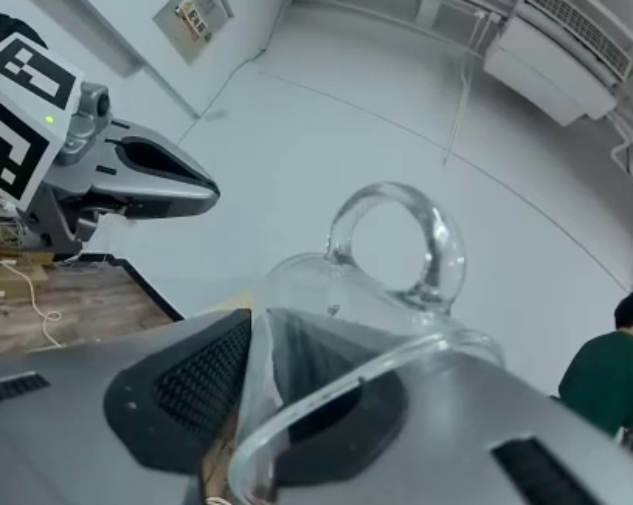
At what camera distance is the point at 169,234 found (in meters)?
1.60

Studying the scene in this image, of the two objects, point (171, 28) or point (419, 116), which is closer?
point (171, 28)

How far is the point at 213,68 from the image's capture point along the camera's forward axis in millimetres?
1293

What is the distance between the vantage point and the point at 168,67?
976mm

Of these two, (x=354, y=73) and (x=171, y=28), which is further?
(x=354, y=73)

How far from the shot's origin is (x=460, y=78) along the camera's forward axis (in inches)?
59.13

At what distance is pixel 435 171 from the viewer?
5.051ft

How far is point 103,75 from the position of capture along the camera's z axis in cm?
69.6

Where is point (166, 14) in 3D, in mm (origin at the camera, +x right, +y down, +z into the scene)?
(-780, -1344, 715)

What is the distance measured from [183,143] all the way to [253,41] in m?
1.10

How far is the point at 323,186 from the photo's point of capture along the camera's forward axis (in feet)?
5.15

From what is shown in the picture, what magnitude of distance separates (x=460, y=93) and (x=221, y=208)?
6.759 feet

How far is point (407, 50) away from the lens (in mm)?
1505

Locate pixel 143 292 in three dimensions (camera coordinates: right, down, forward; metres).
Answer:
(-1.357, 0.382, 1.581)

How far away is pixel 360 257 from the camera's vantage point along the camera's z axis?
1.57 meters

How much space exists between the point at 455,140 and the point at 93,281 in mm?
2770

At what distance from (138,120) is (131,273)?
128.4 cm

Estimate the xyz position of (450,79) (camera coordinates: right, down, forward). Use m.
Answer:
(1.150, -1.274, 1.507)

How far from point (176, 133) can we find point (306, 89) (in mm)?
1111

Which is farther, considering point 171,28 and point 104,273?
point 104,273

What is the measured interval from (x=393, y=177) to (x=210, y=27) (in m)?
1.66
